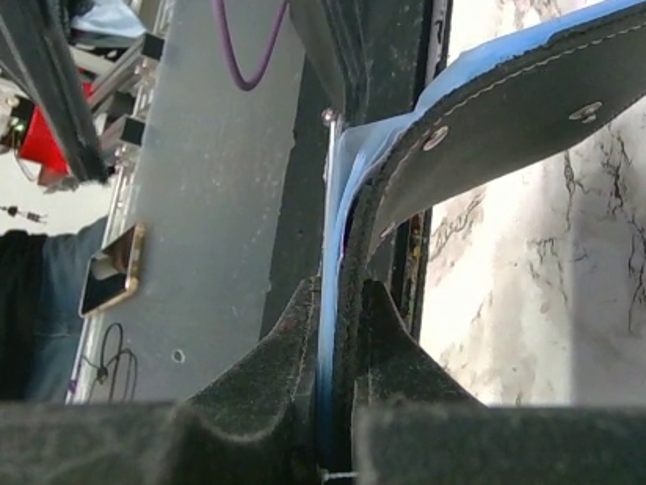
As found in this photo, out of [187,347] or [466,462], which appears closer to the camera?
[466,462]

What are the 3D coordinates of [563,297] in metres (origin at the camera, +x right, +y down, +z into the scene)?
(0.091, 0.021, 0.227)

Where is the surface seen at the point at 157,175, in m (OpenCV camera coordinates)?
(-0.180, -0.074, 0.688)

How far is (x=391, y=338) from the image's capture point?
104 mm

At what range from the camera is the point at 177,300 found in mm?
552

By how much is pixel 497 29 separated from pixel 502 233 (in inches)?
4.11

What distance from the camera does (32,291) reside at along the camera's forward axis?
1.085m

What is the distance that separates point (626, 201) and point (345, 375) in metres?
0.166

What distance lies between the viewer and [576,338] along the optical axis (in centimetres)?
21.9

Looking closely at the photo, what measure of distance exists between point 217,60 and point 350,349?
57.5 centimetres

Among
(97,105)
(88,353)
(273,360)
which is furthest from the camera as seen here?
(97,105)

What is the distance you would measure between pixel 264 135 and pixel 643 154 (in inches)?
12.59

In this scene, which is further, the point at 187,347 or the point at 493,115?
the point at 187,347

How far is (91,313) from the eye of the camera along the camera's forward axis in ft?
2.412

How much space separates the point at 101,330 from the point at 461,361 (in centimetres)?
55.2

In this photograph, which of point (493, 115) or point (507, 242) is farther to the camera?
point (507, 242)

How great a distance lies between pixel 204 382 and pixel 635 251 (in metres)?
0.343

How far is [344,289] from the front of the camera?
0.092m

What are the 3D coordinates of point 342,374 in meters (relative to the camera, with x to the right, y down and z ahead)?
(0.003, 0.019, 0.090)

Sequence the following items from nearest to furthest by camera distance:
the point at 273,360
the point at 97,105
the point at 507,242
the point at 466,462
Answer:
the point at 466,462, the point at 273,360, the point at 507,242, the point at 97,105

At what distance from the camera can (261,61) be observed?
52.0cm

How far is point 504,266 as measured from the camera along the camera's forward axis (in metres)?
0.255

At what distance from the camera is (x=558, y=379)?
222 mm
